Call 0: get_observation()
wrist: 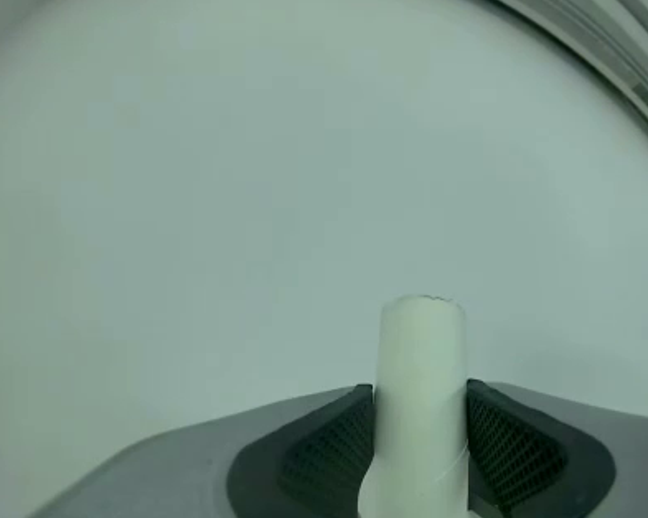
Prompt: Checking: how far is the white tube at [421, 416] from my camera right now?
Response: 9.1 cm

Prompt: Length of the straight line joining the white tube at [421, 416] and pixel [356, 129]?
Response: 32.6 cm

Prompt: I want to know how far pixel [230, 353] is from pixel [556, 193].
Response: 53.1 cm

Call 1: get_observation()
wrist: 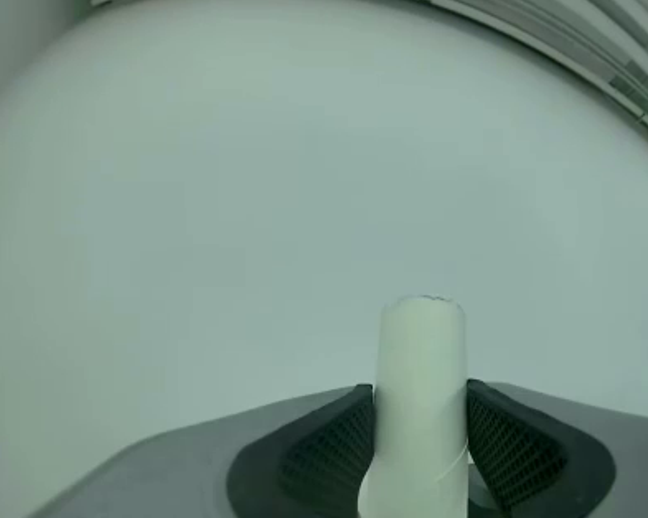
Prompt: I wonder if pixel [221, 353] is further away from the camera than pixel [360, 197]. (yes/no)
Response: no

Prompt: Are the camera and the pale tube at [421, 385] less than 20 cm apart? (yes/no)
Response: yes

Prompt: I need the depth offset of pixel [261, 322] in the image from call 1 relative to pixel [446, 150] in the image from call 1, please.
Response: -10.6 cm

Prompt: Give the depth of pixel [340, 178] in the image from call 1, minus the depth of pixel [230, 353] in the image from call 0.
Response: 13.5 cm

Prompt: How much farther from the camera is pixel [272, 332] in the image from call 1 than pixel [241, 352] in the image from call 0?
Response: 5.4 cm

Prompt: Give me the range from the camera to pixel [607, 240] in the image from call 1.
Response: 31.3 cm

